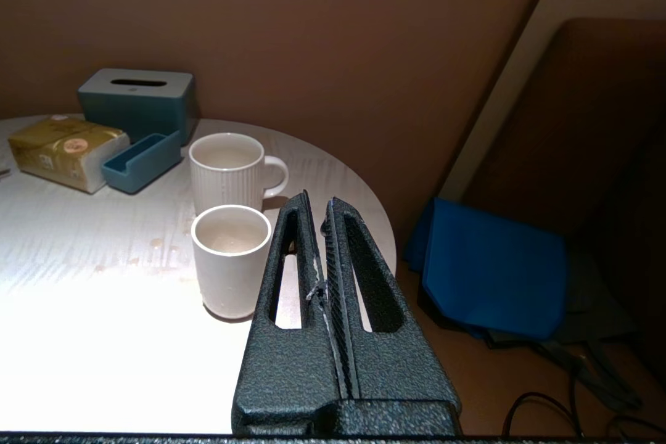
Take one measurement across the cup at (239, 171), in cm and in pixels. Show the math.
Actual size ≈ 12.8 cm
Edge pixels: (191, 175), (287, 168)
Apparent size = sqrt((287 - 191)^2 + (175 - 168)^2) = 96 px
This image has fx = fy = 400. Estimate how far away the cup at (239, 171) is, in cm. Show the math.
Distance = focal length * actual size / apparent size = 400 * 12.8 / 96 = 53.3 cm
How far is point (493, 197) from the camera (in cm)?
82.5
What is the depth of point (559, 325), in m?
0.76
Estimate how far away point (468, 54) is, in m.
0.70
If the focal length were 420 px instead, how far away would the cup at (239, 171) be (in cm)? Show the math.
Distance = focal length * actual size / apparent size = 420 * 12.8 / 96 = 56.0 cm
